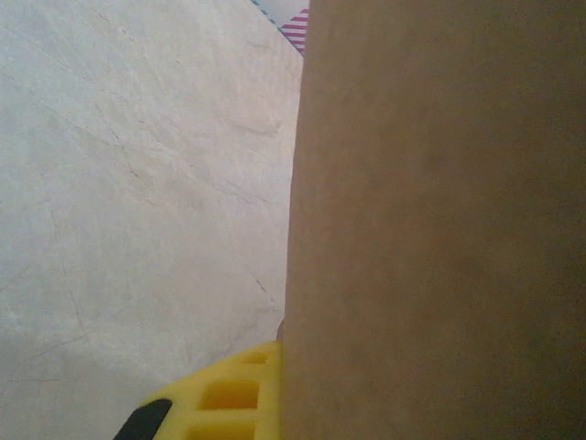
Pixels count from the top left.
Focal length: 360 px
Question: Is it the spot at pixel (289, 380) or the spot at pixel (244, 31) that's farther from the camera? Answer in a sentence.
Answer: Of the two, the spot at pixel (289, 380) and the spot at pixel (244, 31), the farther is the spot at pixel (244, 31).

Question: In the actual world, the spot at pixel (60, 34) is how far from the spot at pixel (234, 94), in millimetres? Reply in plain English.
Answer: Straight-line distance, the spot at pixel (60, 34) to the spot at pixel (234, 94): 112 millimeters.

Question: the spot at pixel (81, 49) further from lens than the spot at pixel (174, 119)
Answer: No.

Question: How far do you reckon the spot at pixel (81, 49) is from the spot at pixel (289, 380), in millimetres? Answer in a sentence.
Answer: A straight line from the spot at pixel (81, 49) to the spot at pixel (289, 380) would be 170 millimeters long.

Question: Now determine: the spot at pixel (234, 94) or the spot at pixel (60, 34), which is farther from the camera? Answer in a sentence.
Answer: Between the spot at pixel (60, 34) and the spot at pixel (234, 94), the one that lies farther from the camera is the spot at pixel (234, 94).

